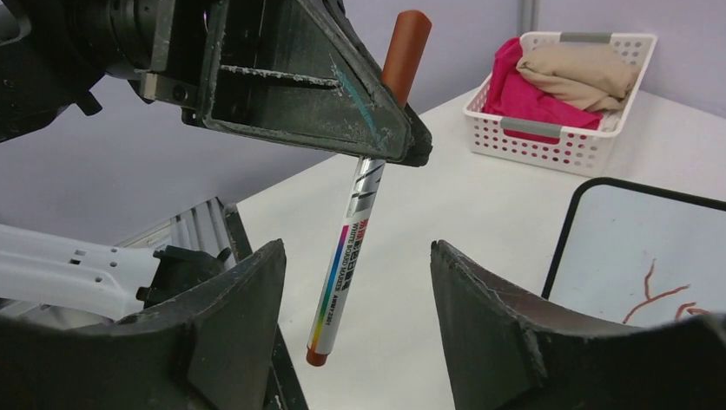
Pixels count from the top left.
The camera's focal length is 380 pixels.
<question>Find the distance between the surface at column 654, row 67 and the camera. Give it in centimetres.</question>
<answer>Roughly 61.5 centimetres from the viewpoint.</answer>
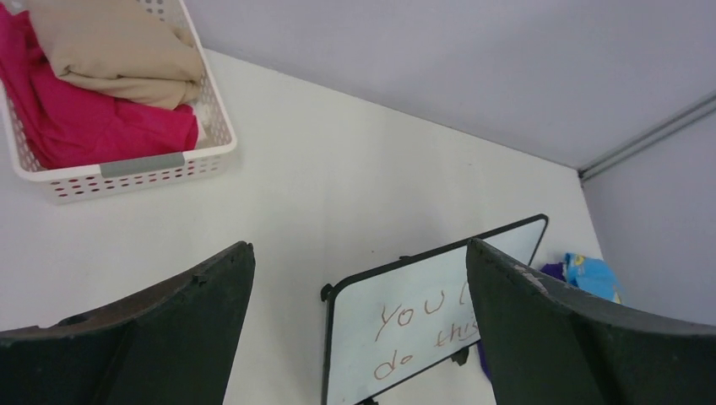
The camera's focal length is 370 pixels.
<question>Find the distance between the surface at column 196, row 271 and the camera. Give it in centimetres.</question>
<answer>Roughly 10.8 centimetres from the viewpoint.</answer>
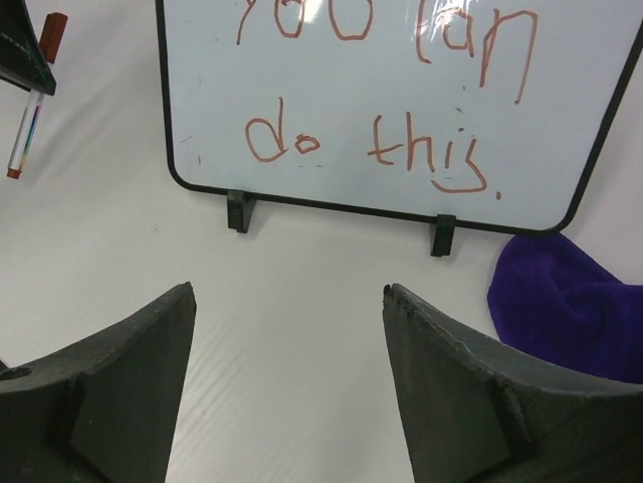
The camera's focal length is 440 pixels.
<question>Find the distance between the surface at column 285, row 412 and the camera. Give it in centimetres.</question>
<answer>Roughly 28.5 centimetres from the viewpoint.</answer>
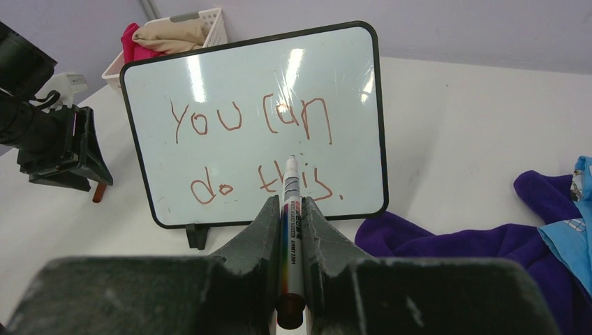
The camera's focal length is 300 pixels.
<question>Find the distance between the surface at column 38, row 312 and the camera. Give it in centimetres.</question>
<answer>Roughly 3.1 centimetres from the viewpoint.</answer>
